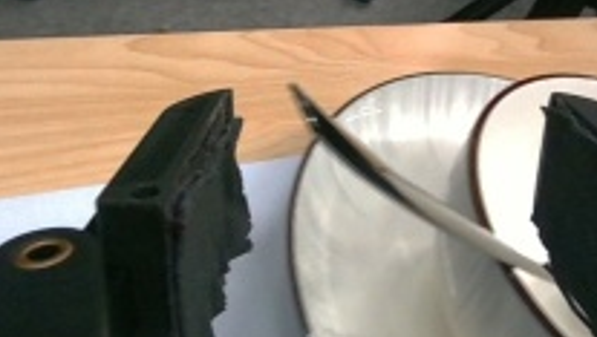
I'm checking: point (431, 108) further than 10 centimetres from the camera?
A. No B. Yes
B. Yes
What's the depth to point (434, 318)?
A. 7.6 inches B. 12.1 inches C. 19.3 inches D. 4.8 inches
A. 7.6 inches
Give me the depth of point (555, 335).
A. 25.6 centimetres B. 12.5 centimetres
B. 12.5 centimetres
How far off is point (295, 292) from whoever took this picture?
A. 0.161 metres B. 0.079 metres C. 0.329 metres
A. 0.161 metres
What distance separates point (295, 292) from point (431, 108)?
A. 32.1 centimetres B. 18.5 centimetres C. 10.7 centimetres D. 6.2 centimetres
C. 10.7 centimetres
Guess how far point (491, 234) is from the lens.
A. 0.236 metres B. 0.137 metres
B. 0.137 metres
